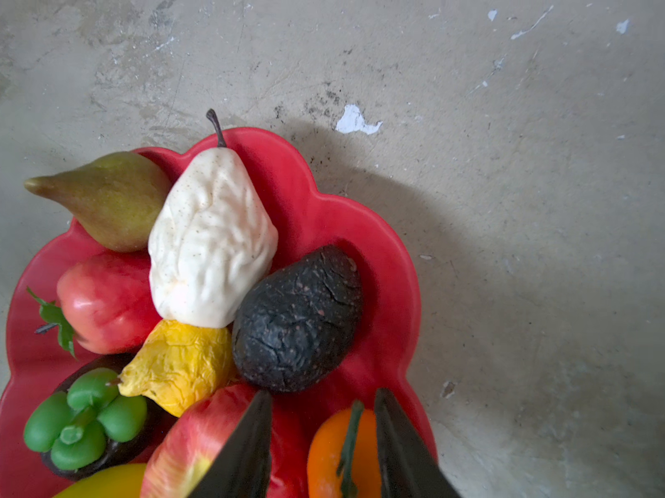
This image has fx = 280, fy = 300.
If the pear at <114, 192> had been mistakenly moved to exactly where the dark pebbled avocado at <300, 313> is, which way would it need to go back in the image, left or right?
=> left
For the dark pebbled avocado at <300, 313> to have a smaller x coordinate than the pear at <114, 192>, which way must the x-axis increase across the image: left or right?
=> left
